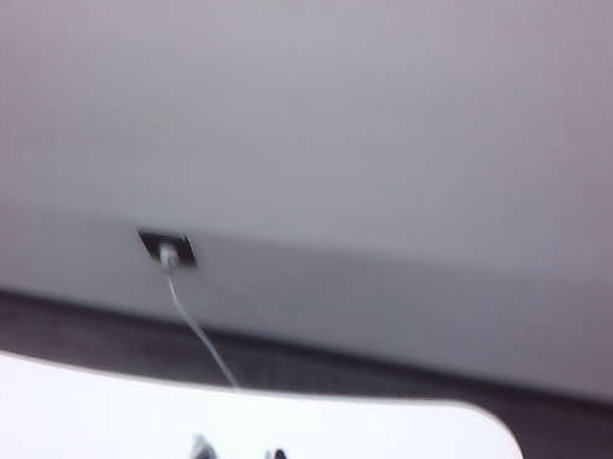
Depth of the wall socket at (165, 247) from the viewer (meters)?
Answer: About 0.963 metres
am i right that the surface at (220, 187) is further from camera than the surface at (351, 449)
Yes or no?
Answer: Yes
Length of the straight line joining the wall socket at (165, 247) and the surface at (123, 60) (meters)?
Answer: About 0.392 metres
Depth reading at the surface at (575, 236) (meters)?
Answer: About 0.710 metres
